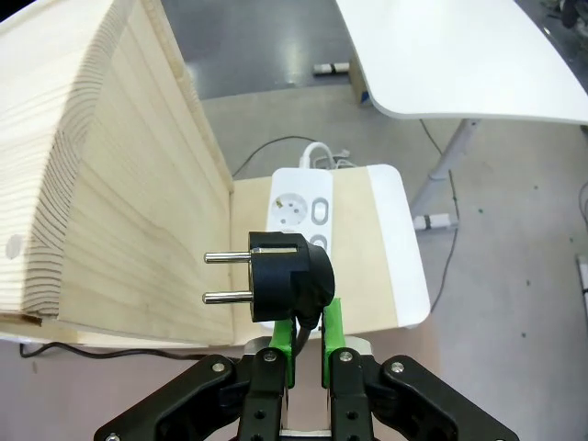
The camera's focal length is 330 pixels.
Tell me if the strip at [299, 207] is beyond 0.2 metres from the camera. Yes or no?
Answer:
yes
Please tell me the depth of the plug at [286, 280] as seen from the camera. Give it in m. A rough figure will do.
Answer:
0.12
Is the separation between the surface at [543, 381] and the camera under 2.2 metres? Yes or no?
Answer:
yes
